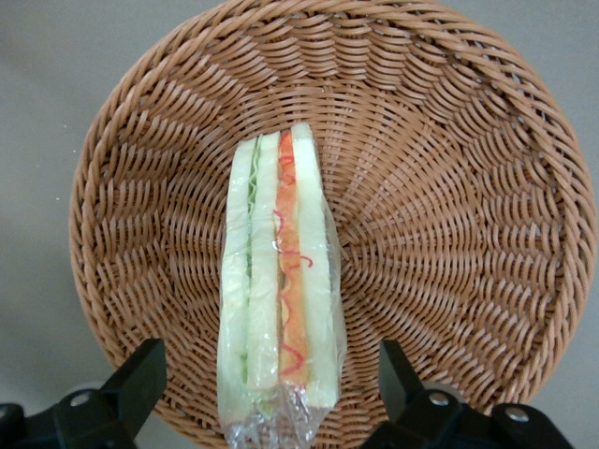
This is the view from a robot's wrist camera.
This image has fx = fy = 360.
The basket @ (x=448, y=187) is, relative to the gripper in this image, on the right.
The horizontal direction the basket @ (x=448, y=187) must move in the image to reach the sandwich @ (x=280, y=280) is left.
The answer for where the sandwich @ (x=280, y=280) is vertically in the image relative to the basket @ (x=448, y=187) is down.
